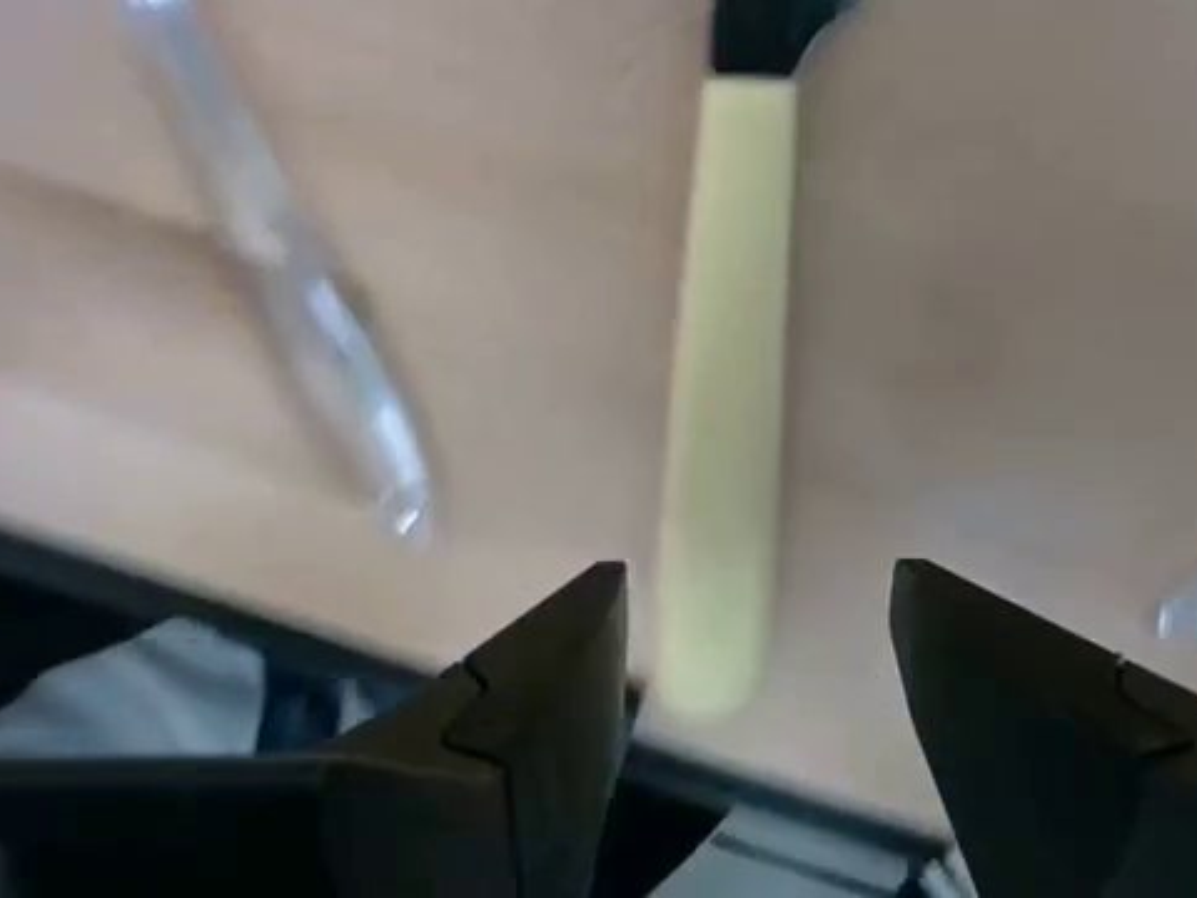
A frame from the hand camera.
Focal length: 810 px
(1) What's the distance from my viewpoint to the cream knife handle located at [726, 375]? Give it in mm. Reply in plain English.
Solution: The cream knife handle located at [726, 375] sits 123 mm from the camera.
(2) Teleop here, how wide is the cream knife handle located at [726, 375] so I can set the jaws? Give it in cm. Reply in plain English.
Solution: Side to side, the width of the cream knife handle located at [726, 375] is about 1.8 cm.
